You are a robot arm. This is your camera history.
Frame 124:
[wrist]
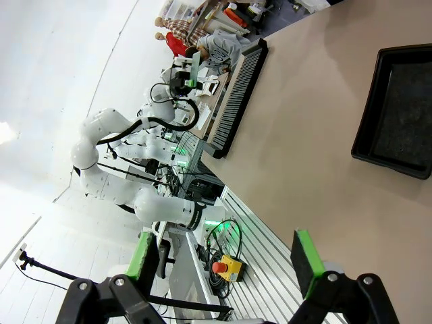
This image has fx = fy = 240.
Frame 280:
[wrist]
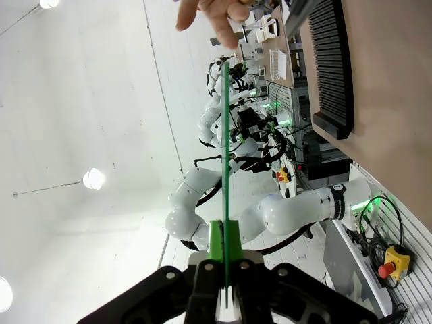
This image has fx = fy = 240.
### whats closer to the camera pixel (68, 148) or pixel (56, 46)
pixel (56, 46)

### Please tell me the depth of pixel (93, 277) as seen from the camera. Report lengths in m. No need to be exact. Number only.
3.2

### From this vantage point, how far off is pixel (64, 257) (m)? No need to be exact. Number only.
3.5

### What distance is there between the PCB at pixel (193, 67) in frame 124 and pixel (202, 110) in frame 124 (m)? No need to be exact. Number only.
1.4

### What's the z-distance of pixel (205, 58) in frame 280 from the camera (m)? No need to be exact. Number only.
4.6

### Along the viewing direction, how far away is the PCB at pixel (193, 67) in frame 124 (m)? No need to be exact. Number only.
0.9

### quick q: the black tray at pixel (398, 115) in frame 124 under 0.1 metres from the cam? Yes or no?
No.

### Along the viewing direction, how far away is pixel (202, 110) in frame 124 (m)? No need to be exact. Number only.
2.3

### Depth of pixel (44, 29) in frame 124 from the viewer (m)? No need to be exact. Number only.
3.7

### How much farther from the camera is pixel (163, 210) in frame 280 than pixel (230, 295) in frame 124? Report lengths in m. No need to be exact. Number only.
4.0

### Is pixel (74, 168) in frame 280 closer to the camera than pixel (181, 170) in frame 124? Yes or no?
No.

